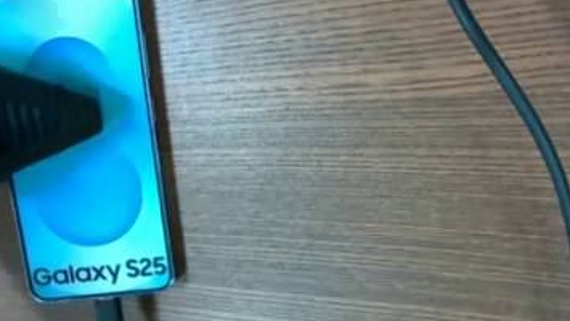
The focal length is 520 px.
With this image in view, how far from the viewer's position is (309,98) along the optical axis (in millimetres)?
216

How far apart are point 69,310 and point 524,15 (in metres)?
0.26

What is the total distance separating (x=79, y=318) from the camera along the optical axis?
283 millimetres

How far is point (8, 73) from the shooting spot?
0.22 metres

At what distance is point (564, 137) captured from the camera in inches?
7.03

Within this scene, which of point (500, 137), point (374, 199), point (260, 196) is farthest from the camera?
point (260, 196)

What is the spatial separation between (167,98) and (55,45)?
0.05 metres

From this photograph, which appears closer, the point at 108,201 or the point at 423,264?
the point at 423,264

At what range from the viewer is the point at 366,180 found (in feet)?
0.69

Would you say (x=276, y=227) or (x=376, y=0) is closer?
(x=376, y=0)

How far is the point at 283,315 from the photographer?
0.23 m

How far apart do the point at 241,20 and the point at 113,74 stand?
0.210ft

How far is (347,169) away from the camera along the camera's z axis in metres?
0.21

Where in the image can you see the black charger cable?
(564, 196)

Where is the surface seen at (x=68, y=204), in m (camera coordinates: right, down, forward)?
(-0.100, 0.021, 0.245)

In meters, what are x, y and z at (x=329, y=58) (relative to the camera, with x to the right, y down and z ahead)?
(0.018, -0.040, 0.210)

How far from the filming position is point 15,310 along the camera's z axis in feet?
0.99
